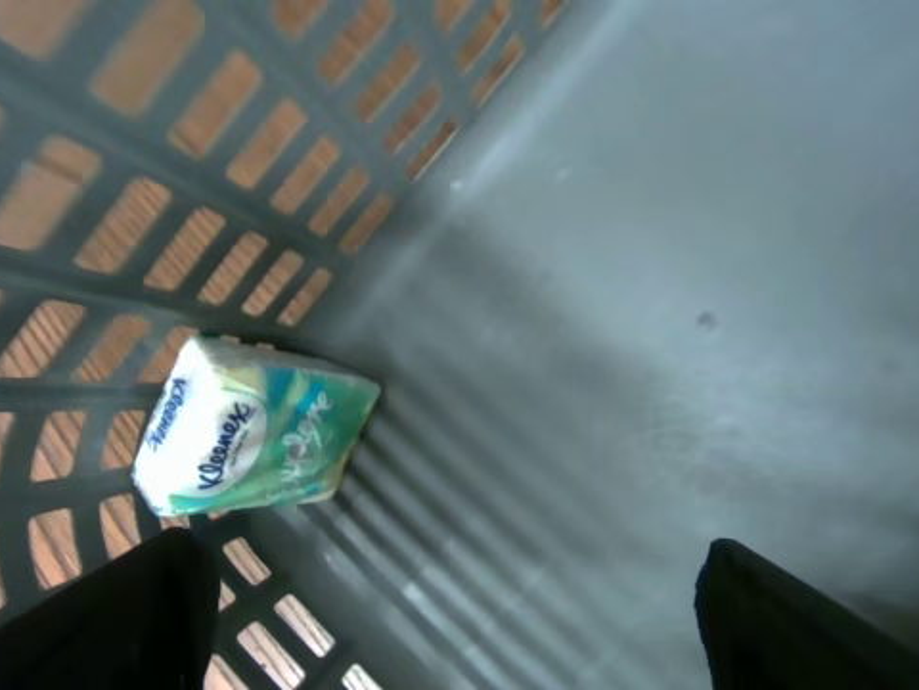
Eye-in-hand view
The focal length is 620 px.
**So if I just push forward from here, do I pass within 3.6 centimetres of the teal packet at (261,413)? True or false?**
false

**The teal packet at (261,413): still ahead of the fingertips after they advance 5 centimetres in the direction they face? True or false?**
true

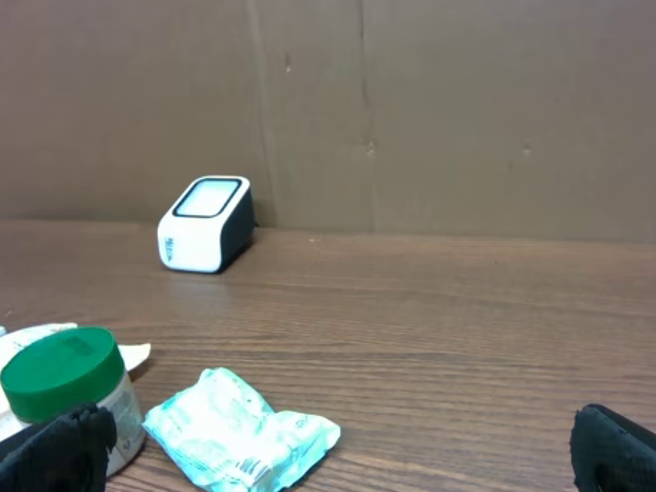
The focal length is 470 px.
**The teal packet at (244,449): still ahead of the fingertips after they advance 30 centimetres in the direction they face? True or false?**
false

